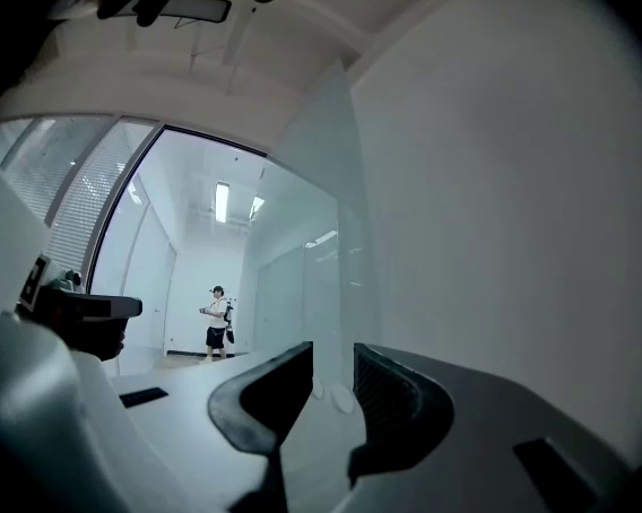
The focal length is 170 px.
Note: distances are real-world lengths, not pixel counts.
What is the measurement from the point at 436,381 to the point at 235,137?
163.3 centimetres

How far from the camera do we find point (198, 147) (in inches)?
91.90

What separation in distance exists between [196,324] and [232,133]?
3922 mm

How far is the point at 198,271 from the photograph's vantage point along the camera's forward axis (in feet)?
11.832

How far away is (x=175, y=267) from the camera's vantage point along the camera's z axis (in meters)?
3.337

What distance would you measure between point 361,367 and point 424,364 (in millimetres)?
40

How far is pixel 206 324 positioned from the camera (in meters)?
3.371

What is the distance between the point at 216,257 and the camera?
392.3cm

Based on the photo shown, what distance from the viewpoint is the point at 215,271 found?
12.527 feet

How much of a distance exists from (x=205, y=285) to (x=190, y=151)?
2.842 meters

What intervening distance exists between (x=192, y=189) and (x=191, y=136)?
2.812 metres

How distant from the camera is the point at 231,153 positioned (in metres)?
2.599

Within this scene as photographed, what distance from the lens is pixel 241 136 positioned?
3.765 ft

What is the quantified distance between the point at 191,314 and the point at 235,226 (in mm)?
2417

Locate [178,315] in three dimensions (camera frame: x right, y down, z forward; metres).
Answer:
(-3.213, 1.312, 3.105)

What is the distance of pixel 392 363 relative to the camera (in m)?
0.072

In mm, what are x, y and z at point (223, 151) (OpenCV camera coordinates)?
(-1755, -1844, 2542)

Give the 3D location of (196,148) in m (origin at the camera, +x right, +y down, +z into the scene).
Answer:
(-2.211, -1.875, 2.337)
